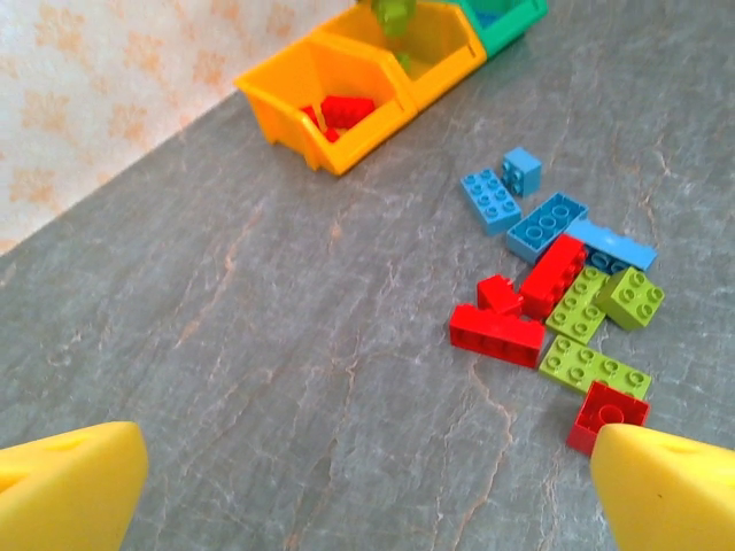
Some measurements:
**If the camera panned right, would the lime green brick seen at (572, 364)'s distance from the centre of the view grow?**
no

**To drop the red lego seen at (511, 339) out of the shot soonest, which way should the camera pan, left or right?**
left

